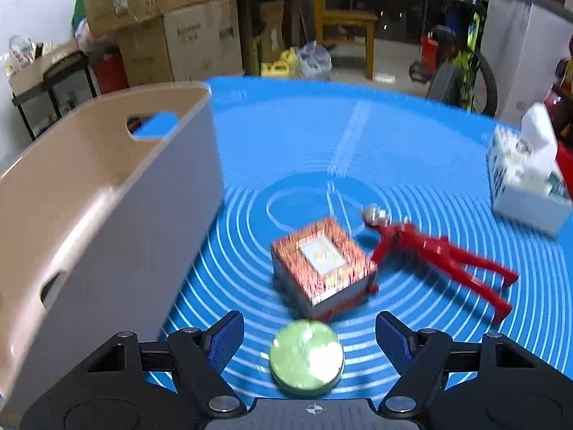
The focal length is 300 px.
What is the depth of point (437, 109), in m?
0.434
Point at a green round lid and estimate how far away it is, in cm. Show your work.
Position in the image: (306, 352)
Edge pixels: (270, 358), (344, 358)
Size in the image = 344 - 270 = 74 px
Physical size ≈ 4.6 cm
Depth = focal length × physical size / size in the image = 300 × 4.6 / 74 = 18.6 cm
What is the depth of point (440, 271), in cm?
23.6
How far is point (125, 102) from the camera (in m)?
0.237
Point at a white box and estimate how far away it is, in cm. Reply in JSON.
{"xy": [544, 211], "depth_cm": 24.6}
